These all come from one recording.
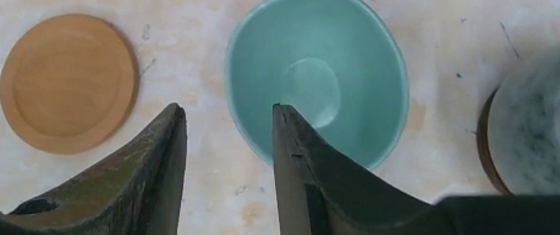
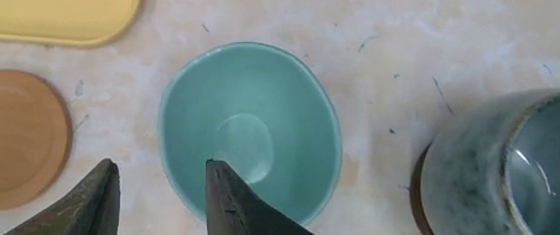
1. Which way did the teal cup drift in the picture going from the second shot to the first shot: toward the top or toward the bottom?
toward the top
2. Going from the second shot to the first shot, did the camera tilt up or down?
down
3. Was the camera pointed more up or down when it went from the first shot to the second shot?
up
